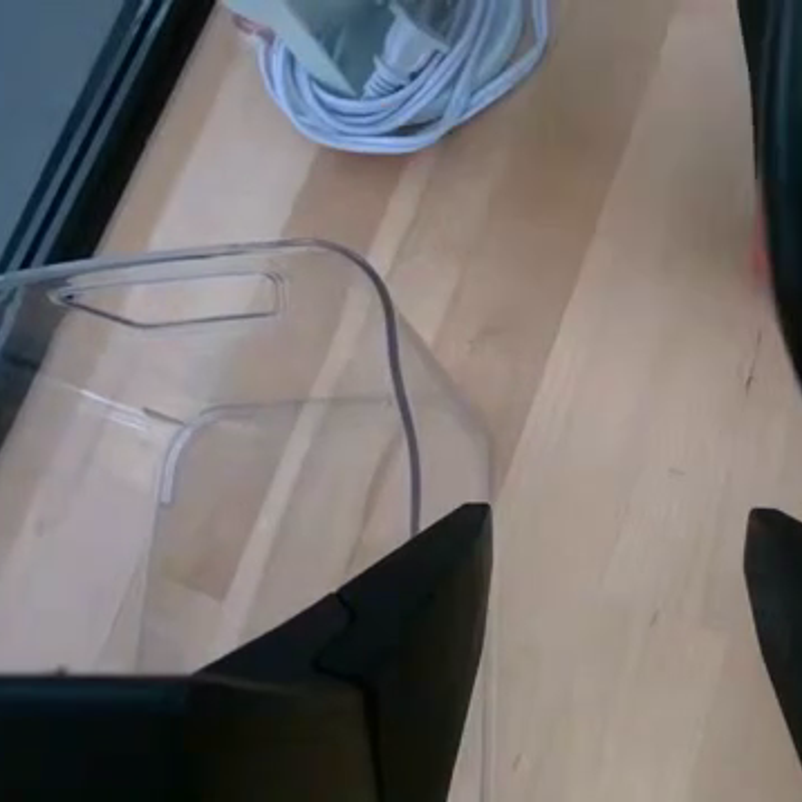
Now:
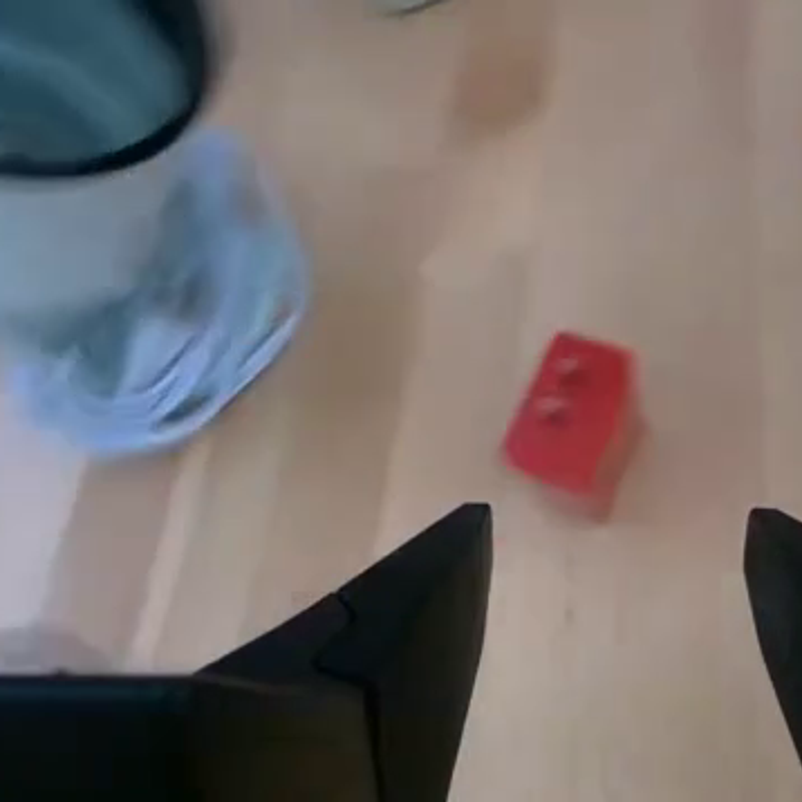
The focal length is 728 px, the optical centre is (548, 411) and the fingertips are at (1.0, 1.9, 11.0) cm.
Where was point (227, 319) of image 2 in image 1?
[472, 37]
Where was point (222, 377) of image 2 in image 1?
[455, 101]
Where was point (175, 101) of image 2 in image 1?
out of view
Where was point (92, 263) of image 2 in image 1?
out of view
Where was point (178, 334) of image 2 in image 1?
[426, 43]
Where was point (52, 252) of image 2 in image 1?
out of view
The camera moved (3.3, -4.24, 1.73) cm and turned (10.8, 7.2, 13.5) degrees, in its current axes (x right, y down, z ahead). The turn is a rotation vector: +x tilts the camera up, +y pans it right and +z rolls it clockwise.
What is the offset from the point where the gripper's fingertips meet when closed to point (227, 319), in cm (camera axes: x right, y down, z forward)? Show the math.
In image 1: (472, 37)
Lens distortion: small
With the camera's turn undone = (472, 37) rotated by (-10.8, -7.2, -13.5) degrees = (321, 225)
Shift in x = 321 − 227 = 94 px
Pixels from centre = 321 − 548 = -227 px
Depth = (focal length × move right − pixels from centre × move ahead) ÷ shift = (728 × 3.3 − (-227) × 1.73) ÷ 94 = (2402.4 − (-392.71)) ÷ 94 = 2795.11 ÷ 94 = 29.7 cm
Right of the camera = (x − centre x) × depth ÷ focal length = (227 − 548) × 29.7 ÷ 728 = -13.1 cm
Down from the camera = (y − centre y) × depth ÷ focal length = (319 − 411) × 29.7 ÷ 728 = -3.8 cm
Offset = (right, down, depth) − fingertips = (-13.1, -3.8, 29.7) − (1.0, 1.9, 11.0) = (-14.1, -5.7, 18.7) cm
Between the fingers? no
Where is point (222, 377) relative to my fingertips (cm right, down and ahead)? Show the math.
In image 1: (455, 101)
Lens distortion: small
With the camera's turn undone = (455, 101) rotated by (-10.8, -7.2, -13.5) degrees = (316, 285)
Shift in x = 316 − 222 = 94 px
Pixels from centre = 316 − 548 = -232 px
Depth = (focal length × move right − pixels from centre × move ahead) ÷ shift = (728 × 3.3 − (-232) × 1.73) ÷ 94 = (2402.4 − (-401.36)) ÷ 94 = 2803.76 ÷ 94 = 29.8 cm
Right of the camera = (x − centre x) × depth ÷ focal length = (222 − 548) × 29.8 ÷ 728 = -13.3 cm
Down from the camera = (y − centre y) × depth ÷ focal length = (377 − 411) × 29.8 ÷ 728 = -1.4 cm
Offset = (right, down, depth) − fingertips = (-13.3, -1.4, 29.8) − (1.0, 1.9, 11.0) = (-14.3, -3.3, 18.8) cm
Between the fingers? no
